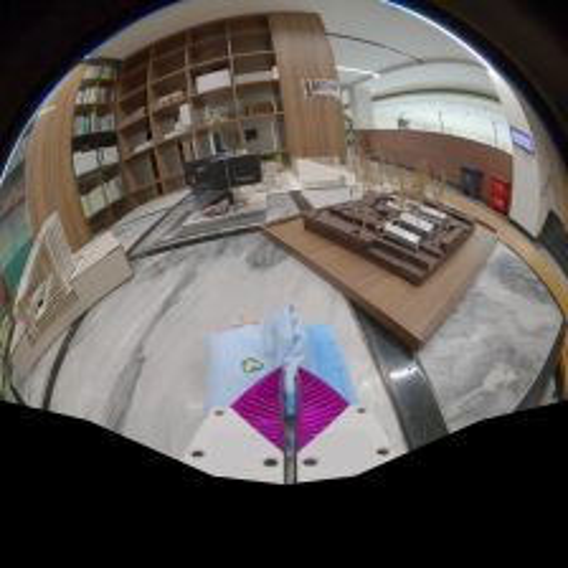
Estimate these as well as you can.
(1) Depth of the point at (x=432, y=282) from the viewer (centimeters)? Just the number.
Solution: 29.4
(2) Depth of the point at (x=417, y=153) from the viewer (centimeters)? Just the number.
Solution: 387.2
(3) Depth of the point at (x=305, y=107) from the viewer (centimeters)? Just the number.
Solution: 192.7
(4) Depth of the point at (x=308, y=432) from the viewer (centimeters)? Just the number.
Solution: 7.9
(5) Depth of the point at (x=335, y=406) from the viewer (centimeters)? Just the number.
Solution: 9.7
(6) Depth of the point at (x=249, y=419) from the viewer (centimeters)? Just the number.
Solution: 8.9
